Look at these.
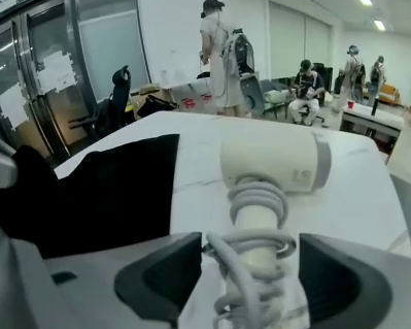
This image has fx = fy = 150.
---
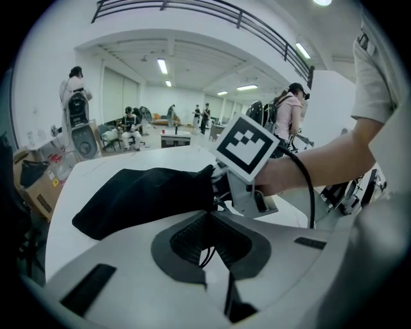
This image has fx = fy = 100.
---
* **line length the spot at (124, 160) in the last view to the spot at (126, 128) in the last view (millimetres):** 2831
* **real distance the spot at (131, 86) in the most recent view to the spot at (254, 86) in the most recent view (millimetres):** 5366
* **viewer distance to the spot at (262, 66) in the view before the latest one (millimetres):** 2687
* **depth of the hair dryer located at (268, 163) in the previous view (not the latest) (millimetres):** 138
